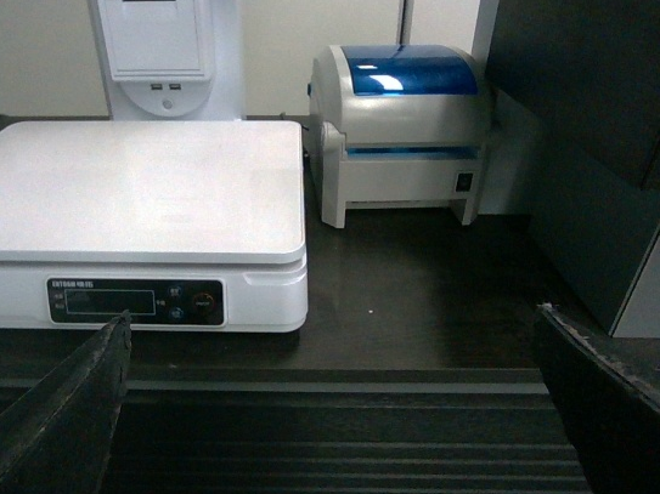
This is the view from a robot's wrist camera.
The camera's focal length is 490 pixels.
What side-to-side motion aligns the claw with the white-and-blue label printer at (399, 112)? Right by 10.3 centimetres
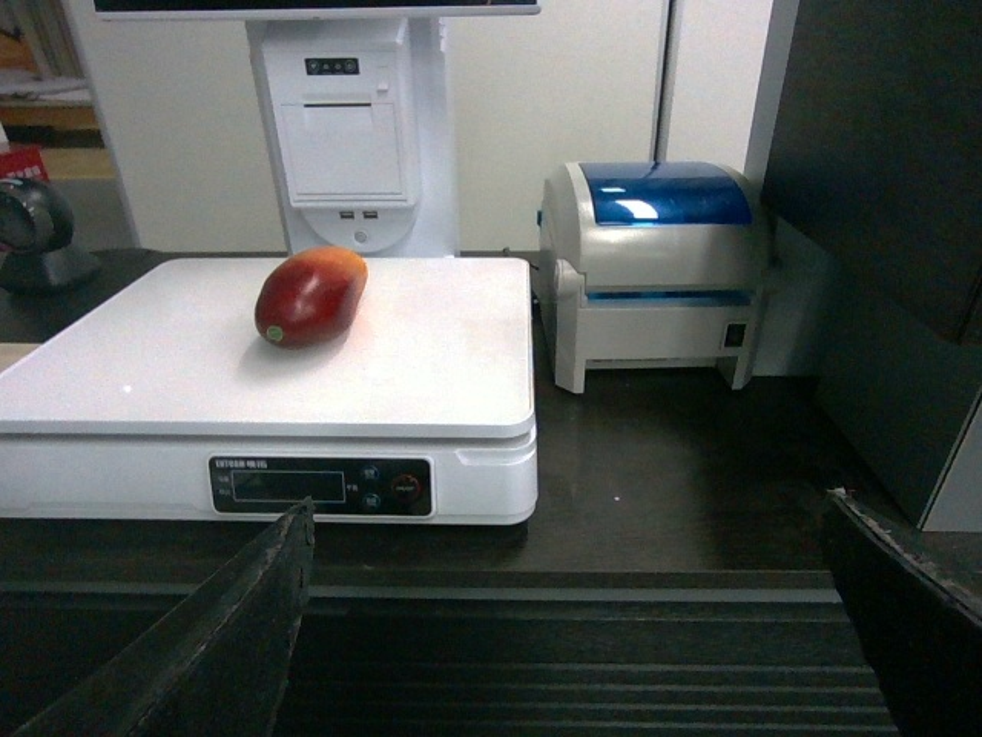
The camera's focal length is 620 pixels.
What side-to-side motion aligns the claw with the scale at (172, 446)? Left by 20.4 centimetres
